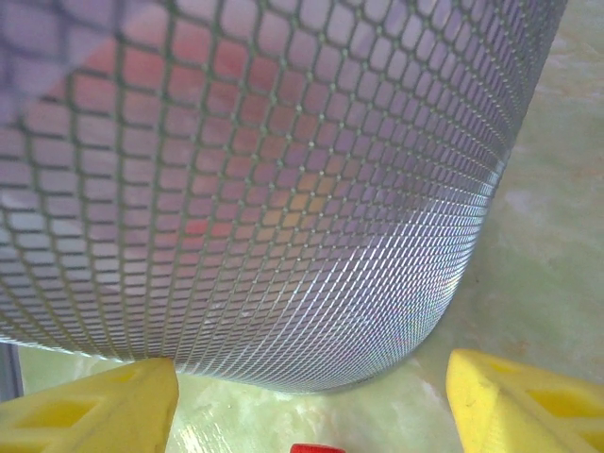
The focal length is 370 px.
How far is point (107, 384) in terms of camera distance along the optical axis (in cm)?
7.5

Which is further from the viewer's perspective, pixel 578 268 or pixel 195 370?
pixel 578 268

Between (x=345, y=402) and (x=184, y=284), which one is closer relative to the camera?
(x=184, y=284)

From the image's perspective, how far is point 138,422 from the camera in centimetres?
7.5

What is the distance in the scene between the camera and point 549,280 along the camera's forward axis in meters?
0.23

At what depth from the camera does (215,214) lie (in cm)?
6.3

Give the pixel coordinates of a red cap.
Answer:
[316,447]

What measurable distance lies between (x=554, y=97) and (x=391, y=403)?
10.78 inches

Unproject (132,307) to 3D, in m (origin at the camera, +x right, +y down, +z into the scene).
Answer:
(-0.033, 0.015, 0.070)

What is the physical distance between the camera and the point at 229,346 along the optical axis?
9.8 cm

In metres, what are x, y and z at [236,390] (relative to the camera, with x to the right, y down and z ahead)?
(-0.047, 0.112, 0.251)

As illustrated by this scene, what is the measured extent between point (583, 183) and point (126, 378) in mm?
301

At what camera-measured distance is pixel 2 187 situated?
4.7 centimetres

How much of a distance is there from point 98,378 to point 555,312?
244 millimetres

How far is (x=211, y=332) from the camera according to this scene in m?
0.09

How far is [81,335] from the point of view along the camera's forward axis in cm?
7.6

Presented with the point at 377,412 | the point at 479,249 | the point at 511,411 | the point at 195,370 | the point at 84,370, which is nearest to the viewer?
the point at 511,411

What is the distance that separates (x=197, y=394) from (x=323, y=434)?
0.09 meters
